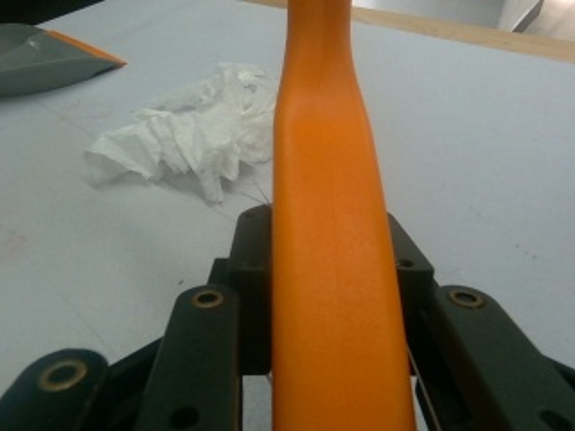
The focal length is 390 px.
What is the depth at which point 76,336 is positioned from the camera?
0.602 ft

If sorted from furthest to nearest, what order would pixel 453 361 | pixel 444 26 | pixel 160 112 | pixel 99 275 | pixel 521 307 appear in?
pixel 444 26
pixel 160 112
pixel 99 275
pixel 521 307
pixel 453 361

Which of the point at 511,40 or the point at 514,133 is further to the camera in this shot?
the point at 511,40

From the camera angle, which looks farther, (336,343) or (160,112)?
(160,112)

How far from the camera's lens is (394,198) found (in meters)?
0.24

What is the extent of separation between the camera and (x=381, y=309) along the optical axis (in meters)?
0.07

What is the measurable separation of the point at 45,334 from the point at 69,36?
0.42 m

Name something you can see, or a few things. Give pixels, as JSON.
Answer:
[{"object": "brush handle", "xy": [333, 234]}]

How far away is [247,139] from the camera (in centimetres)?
25.3

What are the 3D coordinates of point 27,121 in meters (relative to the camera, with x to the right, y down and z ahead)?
(-0.226, -0.082, 0.332)

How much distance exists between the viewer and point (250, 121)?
26.8 centimetres

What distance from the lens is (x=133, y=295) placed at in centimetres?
19.8

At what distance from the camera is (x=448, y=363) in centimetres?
6.5

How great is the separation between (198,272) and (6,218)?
0.14 meters

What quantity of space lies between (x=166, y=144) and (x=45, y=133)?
14.3 centimetres

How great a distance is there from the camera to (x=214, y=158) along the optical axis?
0.24 m

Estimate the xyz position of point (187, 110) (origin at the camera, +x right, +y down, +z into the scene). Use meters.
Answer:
(-0.083, -0.087, 0.321)

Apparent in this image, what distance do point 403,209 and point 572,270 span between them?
8.6 centimetres
